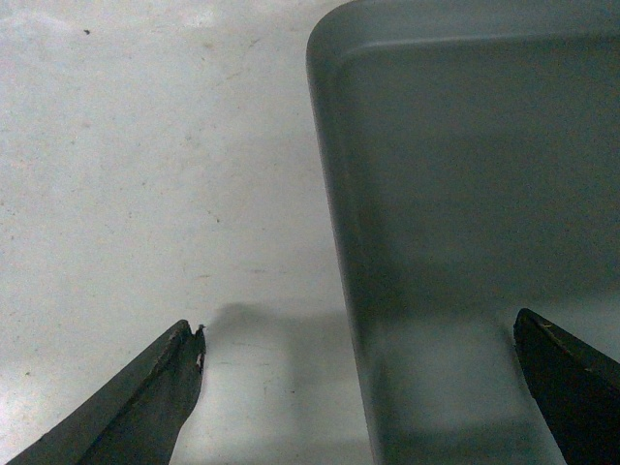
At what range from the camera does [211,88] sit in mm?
155

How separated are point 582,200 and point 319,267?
0.095m

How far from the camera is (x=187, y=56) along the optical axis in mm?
163

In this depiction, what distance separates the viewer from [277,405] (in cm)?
10.1

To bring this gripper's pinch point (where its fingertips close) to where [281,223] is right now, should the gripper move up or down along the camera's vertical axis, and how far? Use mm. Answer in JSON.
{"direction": "up", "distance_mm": 28}

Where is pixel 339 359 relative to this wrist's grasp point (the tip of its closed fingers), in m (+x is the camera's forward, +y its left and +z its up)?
(0.006, 0.002, -0.010)

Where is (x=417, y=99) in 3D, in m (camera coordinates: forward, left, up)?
(0.149, -0.039, 0.054)

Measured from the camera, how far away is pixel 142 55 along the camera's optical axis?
164mm

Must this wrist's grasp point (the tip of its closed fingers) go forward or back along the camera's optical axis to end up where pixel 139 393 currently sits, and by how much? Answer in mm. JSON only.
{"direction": "back", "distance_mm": 27}

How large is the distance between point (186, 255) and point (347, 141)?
0.226 feet

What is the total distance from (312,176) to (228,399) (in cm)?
7.6

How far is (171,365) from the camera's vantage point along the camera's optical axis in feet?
0.276

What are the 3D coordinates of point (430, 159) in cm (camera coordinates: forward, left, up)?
(13.8, -4.0, 2.9)

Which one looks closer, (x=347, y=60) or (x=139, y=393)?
(x=139, y=393)

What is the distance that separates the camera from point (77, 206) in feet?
0.427

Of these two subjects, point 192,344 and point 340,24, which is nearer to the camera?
point 192,344

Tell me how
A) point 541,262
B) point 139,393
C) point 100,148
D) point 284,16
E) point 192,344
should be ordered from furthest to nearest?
point 284,16 > point 100,148 > point 541,262 > point 192,344 > point 139,393

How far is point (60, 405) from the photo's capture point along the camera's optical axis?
4.06 inches

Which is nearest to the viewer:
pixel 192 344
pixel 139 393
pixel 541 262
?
pixel 139 393

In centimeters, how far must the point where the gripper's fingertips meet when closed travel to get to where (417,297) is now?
2.4

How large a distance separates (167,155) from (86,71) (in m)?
0.060

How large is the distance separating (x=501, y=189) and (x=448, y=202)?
0.071 ft

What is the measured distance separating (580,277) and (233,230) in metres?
0.109

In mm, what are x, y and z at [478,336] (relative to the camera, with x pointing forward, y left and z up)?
(105, -44, -26)

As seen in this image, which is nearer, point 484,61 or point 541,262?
point 541,262

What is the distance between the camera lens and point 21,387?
102 millimetres

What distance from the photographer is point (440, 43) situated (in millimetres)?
164
